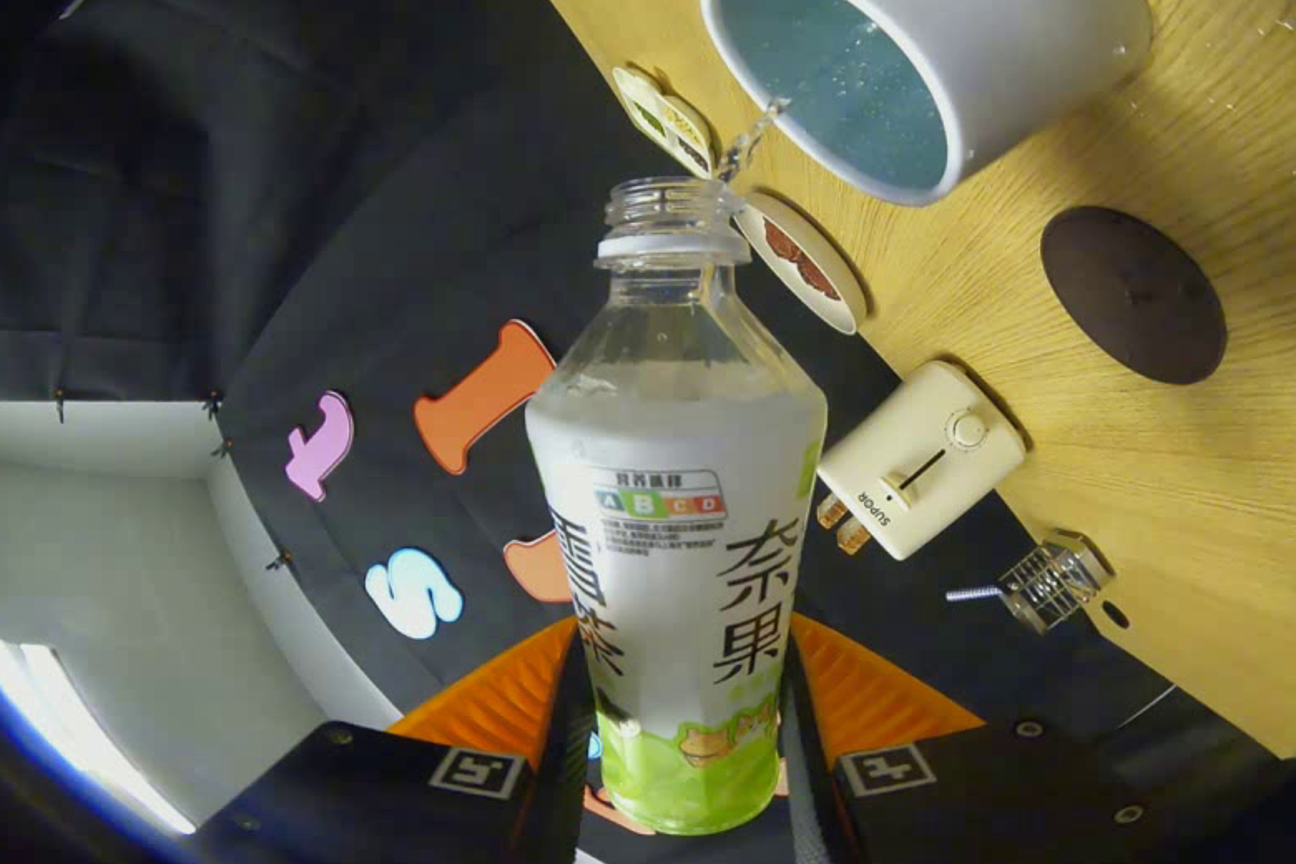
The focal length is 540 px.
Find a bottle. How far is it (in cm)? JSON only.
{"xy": [682, 554], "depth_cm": 8.9}
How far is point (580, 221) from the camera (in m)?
0.798
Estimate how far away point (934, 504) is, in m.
0.356
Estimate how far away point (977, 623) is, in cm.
62.1
